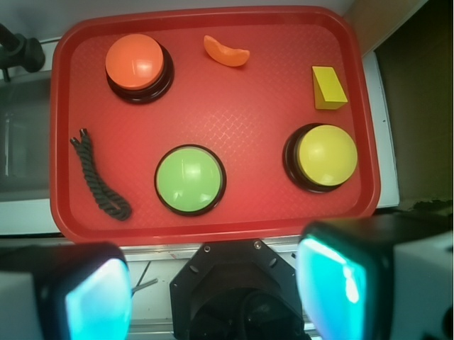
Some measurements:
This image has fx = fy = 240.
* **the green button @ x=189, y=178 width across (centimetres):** 7.9
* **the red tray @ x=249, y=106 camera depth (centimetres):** 29.4
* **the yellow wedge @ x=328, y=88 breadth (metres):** 0.036
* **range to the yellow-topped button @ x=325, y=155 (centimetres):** 26.1
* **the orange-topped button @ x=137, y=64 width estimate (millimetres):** 68
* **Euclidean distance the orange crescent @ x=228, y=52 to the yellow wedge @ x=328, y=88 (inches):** 5.2
